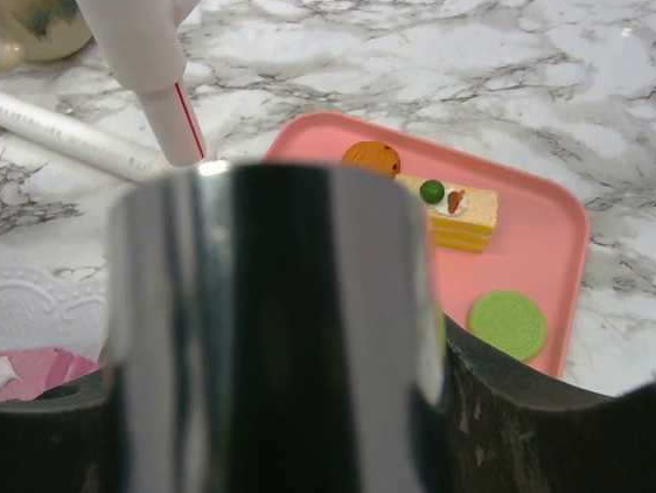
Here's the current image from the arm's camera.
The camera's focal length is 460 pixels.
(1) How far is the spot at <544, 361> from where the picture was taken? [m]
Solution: Roughly 0.256 meters.
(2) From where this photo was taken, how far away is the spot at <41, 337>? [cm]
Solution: The spot at <41, 337> sits about 27.4 centimeters away.
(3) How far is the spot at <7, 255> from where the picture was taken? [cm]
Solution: Close to 30.6 centimeters.
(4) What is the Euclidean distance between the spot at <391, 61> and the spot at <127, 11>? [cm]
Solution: Best guess: 25.3 centimeters.
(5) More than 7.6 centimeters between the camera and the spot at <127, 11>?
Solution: Yes.
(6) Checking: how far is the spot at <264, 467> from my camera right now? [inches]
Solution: Estimated at 3.2 inches.
